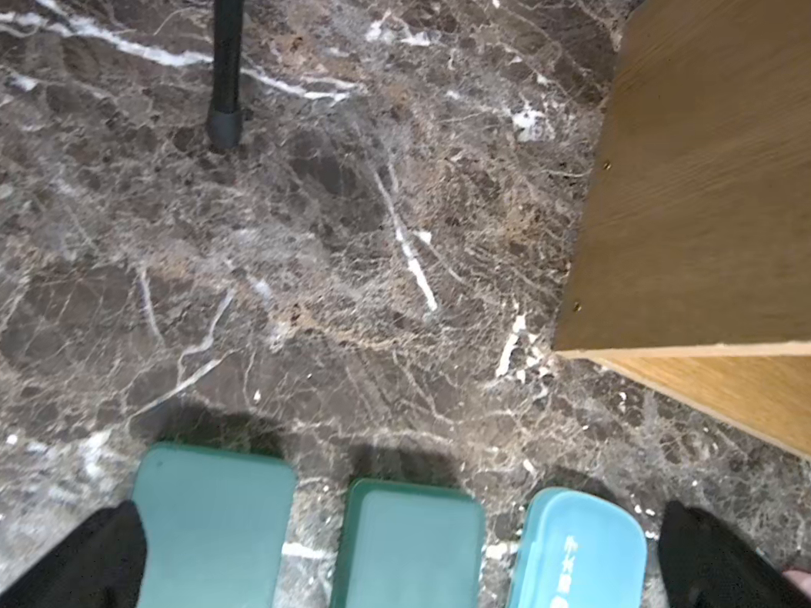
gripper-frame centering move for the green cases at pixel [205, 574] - Left by 8.8 centimetres, down by 13.1 centimetres.
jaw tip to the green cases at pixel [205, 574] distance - 17.5 centimetres.
